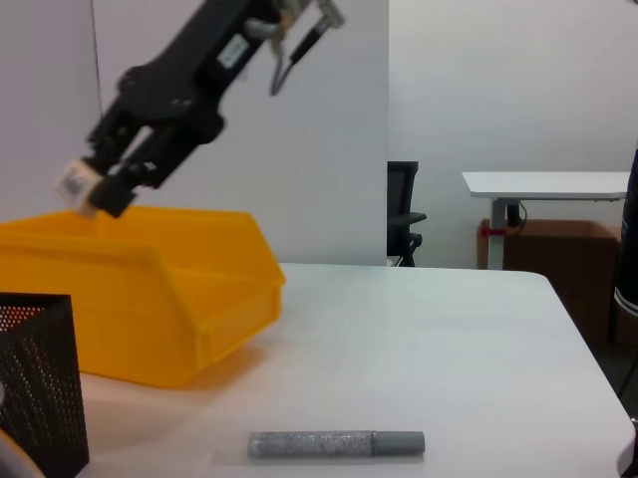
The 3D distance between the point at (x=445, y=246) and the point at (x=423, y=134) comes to 517 millimetres.
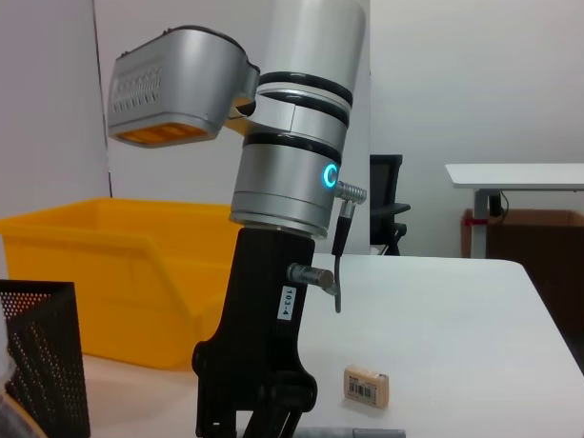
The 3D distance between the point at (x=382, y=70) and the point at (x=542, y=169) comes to 847 millimetres.
